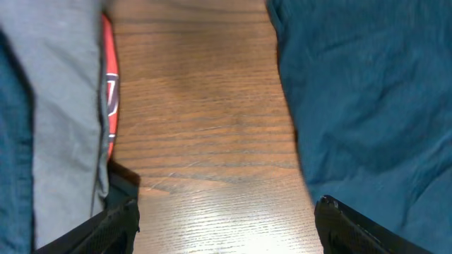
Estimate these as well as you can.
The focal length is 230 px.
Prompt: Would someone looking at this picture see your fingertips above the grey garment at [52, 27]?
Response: No.

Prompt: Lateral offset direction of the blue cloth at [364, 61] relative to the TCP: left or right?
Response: Right!

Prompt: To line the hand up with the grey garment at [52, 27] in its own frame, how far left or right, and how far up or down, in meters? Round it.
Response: You'd move 0.18 m left and 0.06 m up.

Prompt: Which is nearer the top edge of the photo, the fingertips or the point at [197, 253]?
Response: The fingertips are nearer the top of the photo than the point at [197, 253].

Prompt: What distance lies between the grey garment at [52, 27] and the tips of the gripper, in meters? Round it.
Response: 0.26 m, roughly.

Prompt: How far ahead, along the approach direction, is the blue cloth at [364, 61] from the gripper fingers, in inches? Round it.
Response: 9 in.

